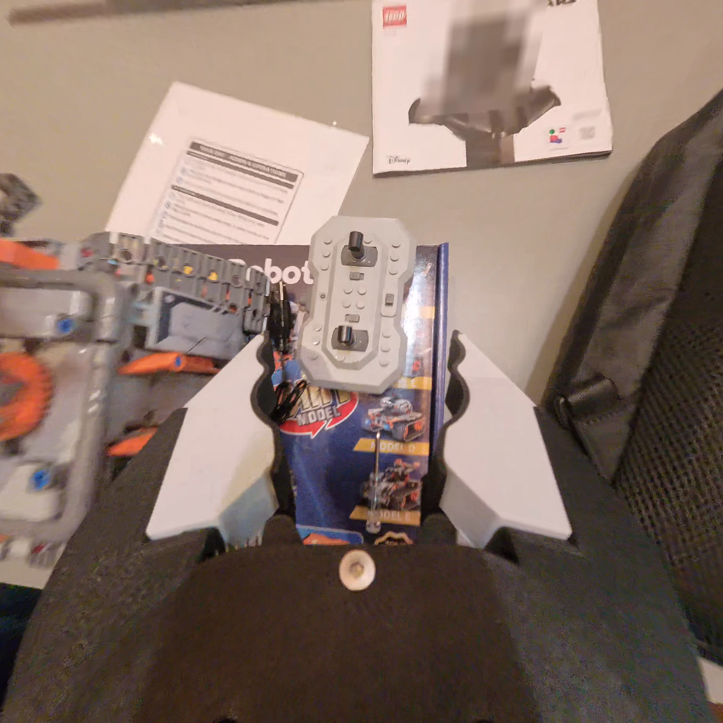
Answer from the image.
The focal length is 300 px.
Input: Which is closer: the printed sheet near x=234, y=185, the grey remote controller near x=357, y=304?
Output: The grey remote controller.
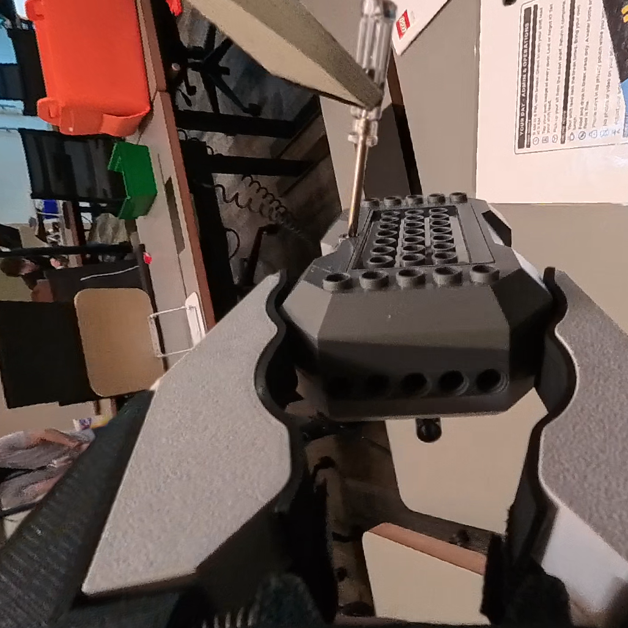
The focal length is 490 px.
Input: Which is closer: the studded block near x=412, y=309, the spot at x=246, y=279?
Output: The studded block near x=412, y=309.
